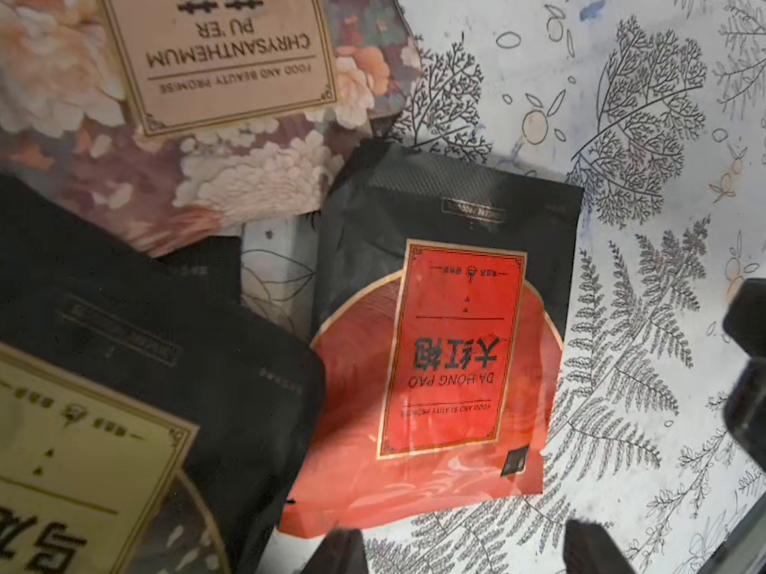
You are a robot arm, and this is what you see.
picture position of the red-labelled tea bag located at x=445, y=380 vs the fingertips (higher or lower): Higher.
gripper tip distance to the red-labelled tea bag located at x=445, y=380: 4 cm.
